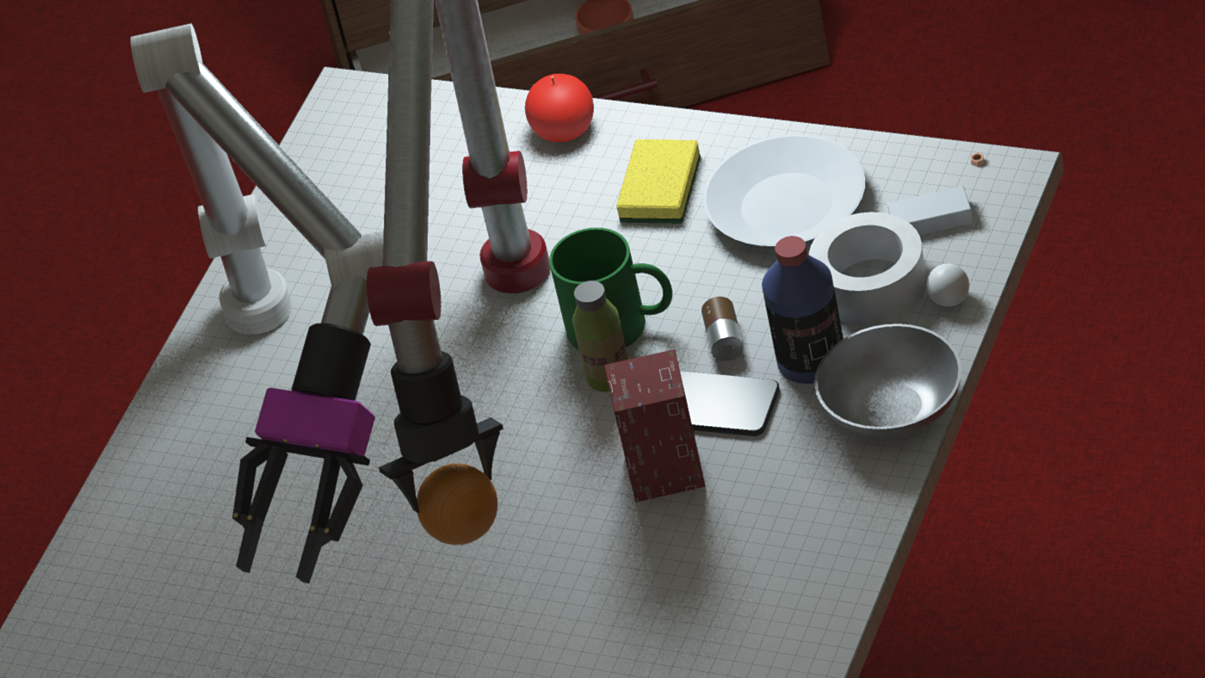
### Compute the depth of the sponge at (658,181) in camera coordinates. (Unit: feet) Round it.
15 ft.

### Compute the depth of the spot at (730,226) in camera coordinates. (Unit: feet) Round it.
15 ft.

### Compute the depth of the box at (654,425) in camera coordinates. (Unit: feet) Round it.
14 ft.

### Compute the depth of the mug at (608,269) in camera coordinates. (Unit: feet) Round it.
15 ft.

### Compute the depth of the spot at (404,274) in camera coordinates. (Unit: feet) Round it.
13 ft.

### Compute the depth of the spot at (757,67) in camera coordinates. (Unit: feet) Round it.
19 ft.

### Between the mug at (608,269) and the spot at (501,77), what's the distance, in feet? Round it.
4 ft.

### what depth is the spot at (501,77) at
(Unit: feet) Round it.
18 ft.

